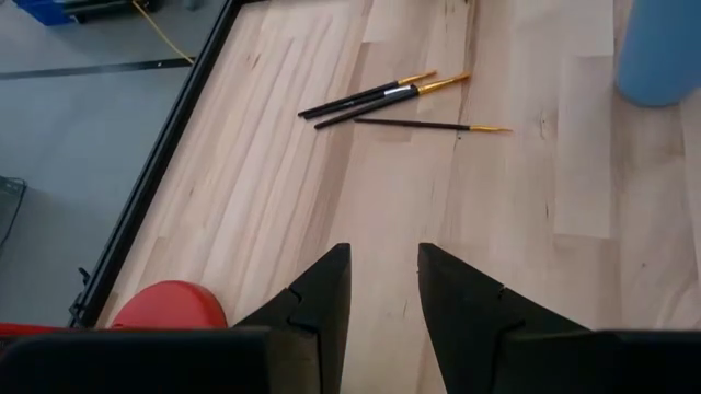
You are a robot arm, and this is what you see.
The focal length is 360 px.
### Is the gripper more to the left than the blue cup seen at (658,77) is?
yes

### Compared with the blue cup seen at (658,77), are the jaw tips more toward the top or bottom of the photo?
bottom

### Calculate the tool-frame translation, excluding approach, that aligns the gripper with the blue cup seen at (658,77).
right 8.9 in, then up 2.1 in

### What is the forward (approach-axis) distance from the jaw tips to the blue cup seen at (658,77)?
7.6 in

